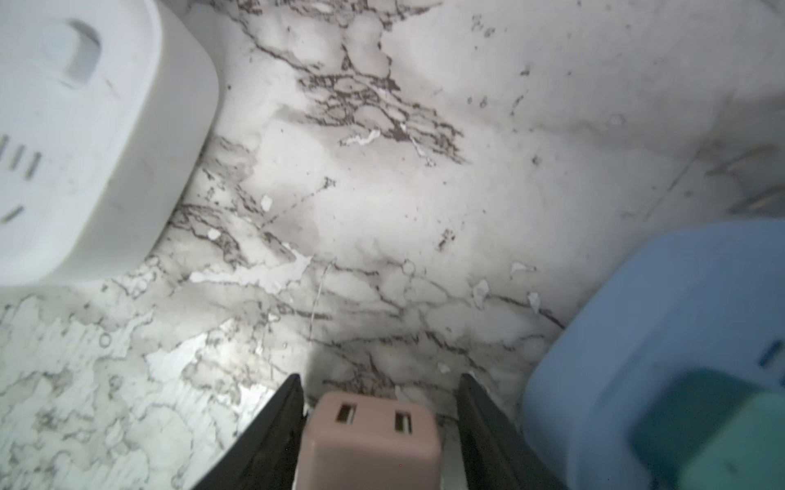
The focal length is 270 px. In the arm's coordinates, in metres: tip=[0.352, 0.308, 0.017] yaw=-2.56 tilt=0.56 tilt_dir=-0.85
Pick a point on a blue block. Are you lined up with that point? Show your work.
Blue block: at (658, 339)
Spot straight below the gripper: (377, 391)
Offset right in the image ~ 0.070 m
Offset up in the image ~ 0.025 m
Image right, in the arm's axes = (cos(yaw), sin(yaw)) = (cos(-2.56), sin(-2.56)) = (-0.836, -0.549)
Image up, in the arm's axes = (-sin(yaw), cos(yaw)) = (0.549, -0.836)
Move = offset right * image right + offset up * image up = 0.070 * (-0.836, -0.549) + 0.025 * (0.549, -0.836) = (-0.045, -0.059) m
Target = tip + move = (0.352, 0.308) + (-0.045, -0.059) = (0.307, 0.249) m
Length of the move = sqrt((-0.045)**2 + (-0.059)**2) = 0.074 m
Lined up (within 0.02 m)? 0.074 >= 0.02, so no
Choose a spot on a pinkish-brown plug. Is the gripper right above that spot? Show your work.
Pinkish-brown plug: at (369, 437)
Spot straight below the gripper: (377, 391)
Offset right in the image ~ 0.000 m
Offset up in the image ~ -0.002 m
Image right, in the arm's axes = (cos(yaw), sin(yaw)) = (cos(-2.56), sin(-2.56)) = (-0.836, -0.549)
Image up, in the arm's axes = (-sin(yaw), cos(yaw)) = (0.549, -0.836)
Move = offset right * image right + offset up * image up = 0.000 * (-0.836, -0.549) + (-0.002) * (0.549, -0.836) = (-0.001, 0.002) m
Target = tip + move = (0.352, 0.308) + (-0.001, 0.002) = (0.351, 0.310) m
Length of the move = sqrt((-0.001)**2 + 0.002**2) = 0.002 m
Lined up (within 0.02 m)? 0.002 < 0.02, so yes
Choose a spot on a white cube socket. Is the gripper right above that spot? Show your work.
White cube socket: at (85, 140)
Spot straight below the gripper: (377, 391)
Offset right in the image ~ -0.083 m
Offset up in the image ~ 0.075 m
Image right, in the arm's axes = (cos(yaw), sin(yaw)) = (cos(-2.56), sin(-2.56)) = (-0.836, -0.549)
Image up, in the arm's axes = (-sin(yaw), cos(yaw)) = (0.549, -0.836)
Move = offset right * image right + offset up * image up = -0.083 * (-0.836, -0.549) + 0.075 * (0.549, -0.836) = (0.111, -0.017) m
Target = tip + move = (0.352, 0.308) + (0.111, -0.017) = (0.463, 0.291) m
Length of the move = sqrt(0.111**2 + (-0.017)**2) = 0.112 m
Lined up (within 0.02 m)? 0.112 >= 0.02, so no
